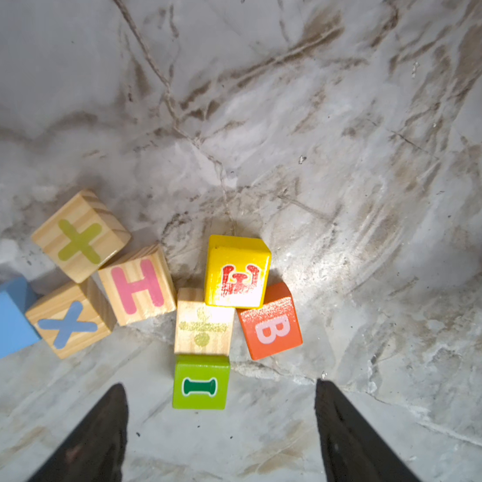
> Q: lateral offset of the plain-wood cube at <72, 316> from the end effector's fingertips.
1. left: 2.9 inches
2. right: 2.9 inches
1. left: 2.9 inches
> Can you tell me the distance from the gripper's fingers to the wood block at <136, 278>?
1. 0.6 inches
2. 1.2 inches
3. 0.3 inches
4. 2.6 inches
4. 2.6 inches
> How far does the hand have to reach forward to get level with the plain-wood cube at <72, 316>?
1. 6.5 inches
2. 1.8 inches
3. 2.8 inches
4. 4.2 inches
2. 1.8 inches
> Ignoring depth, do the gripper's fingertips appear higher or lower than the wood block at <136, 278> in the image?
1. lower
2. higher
1. lower
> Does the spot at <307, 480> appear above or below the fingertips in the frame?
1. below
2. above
1. below
